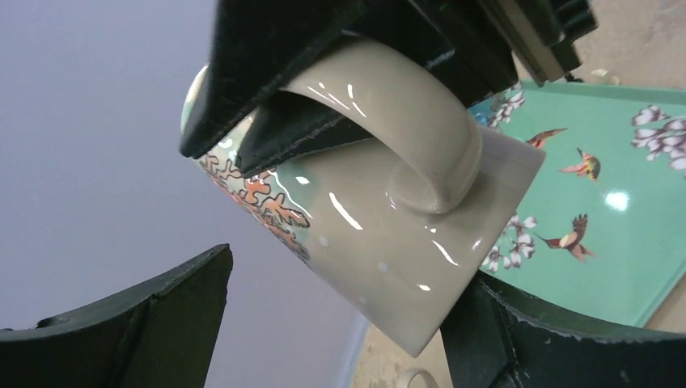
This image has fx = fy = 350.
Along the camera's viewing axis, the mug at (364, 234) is 10.4 cm out.
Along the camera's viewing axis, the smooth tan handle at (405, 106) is 7.2 cm out.
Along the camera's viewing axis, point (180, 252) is 54.4 cm out.
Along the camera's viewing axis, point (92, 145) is 47.4 cm out.
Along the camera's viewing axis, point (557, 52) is 7.5 cm out.
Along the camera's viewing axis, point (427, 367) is 53.2 cm out.
